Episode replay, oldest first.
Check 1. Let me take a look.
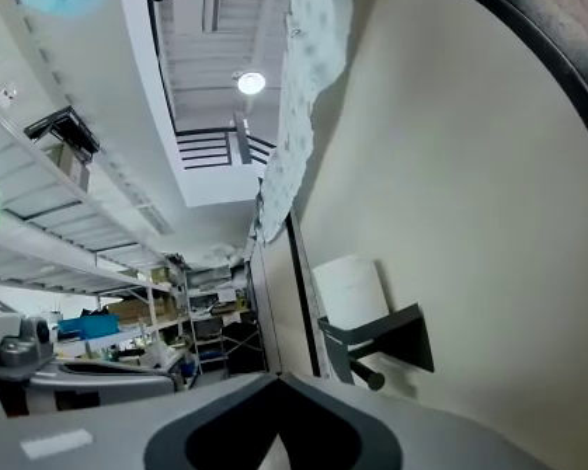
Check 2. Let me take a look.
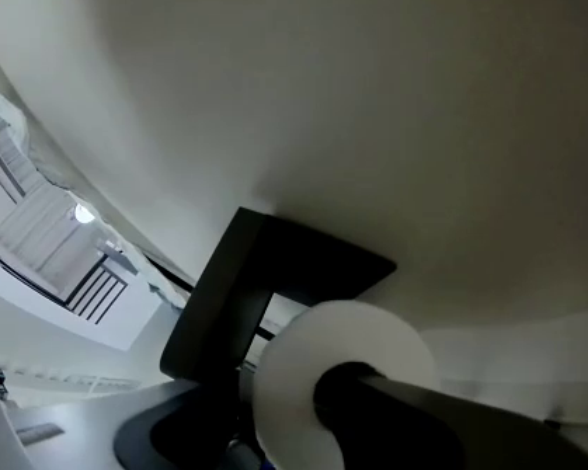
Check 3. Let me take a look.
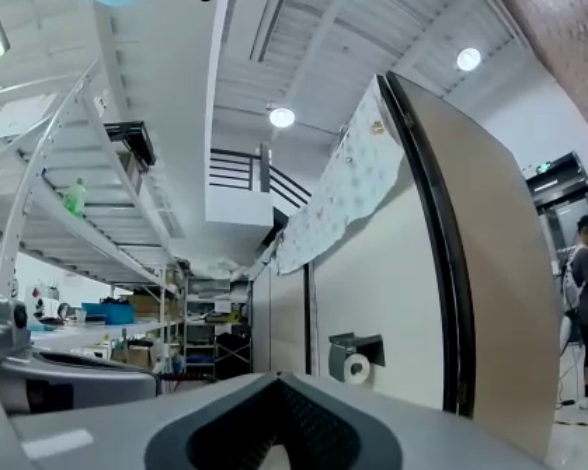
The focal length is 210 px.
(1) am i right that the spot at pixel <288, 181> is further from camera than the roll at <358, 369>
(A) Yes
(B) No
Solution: (A) Yes
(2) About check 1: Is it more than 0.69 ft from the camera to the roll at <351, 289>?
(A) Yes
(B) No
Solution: (A) Yes
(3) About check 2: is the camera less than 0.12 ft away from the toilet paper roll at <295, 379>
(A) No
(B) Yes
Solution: (A) No
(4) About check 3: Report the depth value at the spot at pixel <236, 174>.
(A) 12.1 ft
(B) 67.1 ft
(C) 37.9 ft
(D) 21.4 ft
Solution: (A) 12.1 ft
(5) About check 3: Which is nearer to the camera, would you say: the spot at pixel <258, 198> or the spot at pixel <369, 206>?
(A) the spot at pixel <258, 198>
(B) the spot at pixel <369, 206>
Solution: (B) the spot at pixel <369, 206>
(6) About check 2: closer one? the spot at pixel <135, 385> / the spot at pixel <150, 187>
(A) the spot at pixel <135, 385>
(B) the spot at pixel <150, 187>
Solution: (B) the spot at pixel <150, 187>
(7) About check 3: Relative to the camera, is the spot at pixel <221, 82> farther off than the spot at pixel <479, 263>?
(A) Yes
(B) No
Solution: (A) Yes
